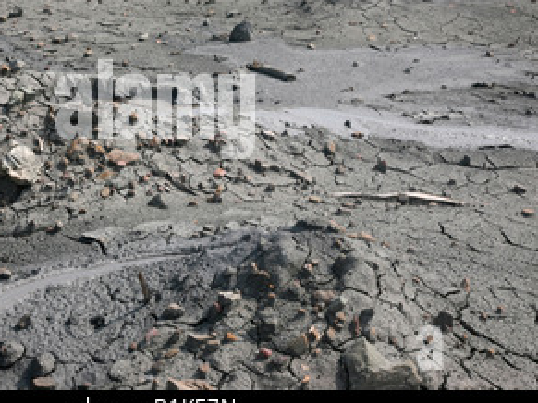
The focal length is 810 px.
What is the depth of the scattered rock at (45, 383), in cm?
311.5
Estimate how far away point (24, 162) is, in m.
4.336
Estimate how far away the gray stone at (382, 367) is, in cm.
297.5
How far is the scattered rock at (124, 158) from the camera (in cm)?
450.0
